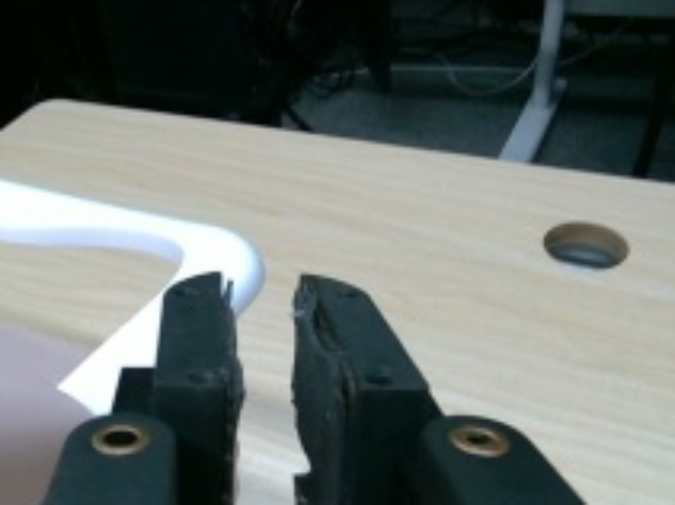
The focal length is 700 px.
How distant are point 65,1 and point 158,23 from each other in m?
0.23

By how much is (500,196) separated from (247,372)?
0.24 metres

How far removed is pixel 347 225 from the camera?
52.1cm

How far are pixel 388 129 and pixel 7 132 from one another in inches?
50.22

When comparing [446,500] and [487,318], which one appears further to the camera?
[487,318]

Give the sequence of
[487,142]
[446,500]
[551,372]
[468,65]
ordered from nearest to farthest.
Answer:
[446,500] < [551,372] < [487,142] < [468,65]

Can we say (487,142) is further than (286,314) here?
Yes

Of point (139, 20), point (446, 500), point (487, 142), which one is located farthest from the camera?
point (487, 142)

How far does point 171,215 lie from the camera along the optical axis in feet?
1.78

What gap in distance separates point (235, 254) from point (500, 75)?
194.6 centimetres

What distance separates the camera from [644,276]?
468 millimetres

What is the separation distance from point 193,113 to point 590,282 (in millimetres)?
1478

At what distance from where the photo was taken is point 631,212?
517mm

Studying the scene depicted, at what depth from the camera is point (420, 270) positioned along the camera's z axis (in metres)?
0.48

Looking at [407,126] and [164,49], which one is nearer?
[164,49]

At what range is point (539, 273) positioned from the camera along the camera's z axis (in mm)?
473

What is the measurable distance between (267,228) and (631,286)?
23.8 cm

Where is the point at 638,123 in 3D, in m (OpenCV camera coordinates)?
(0.675, -0.295, 1.778)

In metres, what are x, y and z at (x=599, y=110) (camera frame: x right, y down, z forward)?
(0.613, -0.339, 1.839)

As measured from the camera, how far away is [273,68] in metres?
1.93

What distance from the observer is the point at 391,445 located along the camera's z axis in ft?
0.25

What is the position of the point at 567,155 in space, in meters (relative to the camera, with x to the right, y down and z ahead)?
(0.503, -0.216, 1.703)

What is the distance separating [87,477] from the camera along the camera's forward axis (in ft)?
0.20
